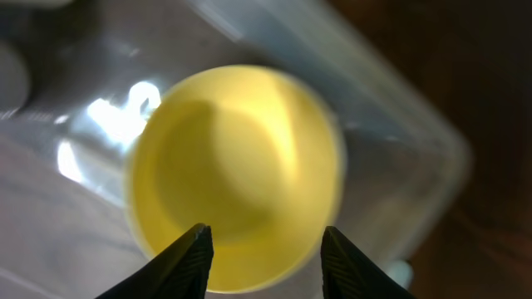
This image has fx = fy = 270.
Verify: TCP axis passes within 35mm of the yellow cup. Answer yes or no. yes
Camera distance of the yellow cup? ~179mm
